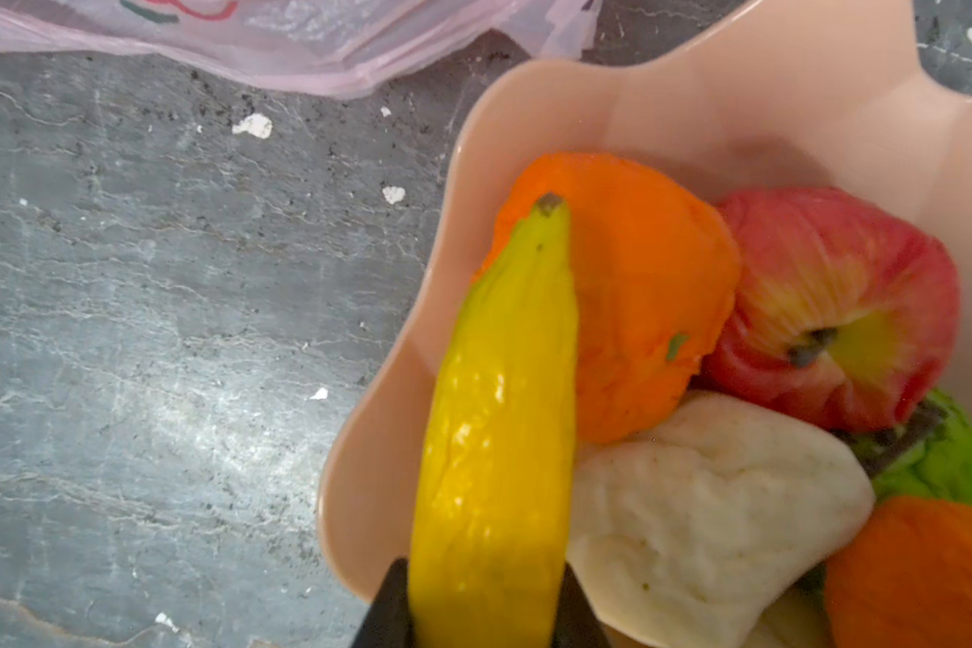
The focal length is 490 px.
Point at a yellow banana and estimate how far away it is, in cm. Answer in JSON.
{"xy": [498, 445], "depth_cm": 7.6}
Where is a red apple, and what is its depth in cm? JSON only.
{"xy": [835, 342], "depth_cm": 12.2}
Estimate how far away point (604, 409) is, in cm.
10.9
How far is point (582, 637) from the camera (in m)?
0.072
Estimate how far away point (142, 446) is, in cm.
17.1
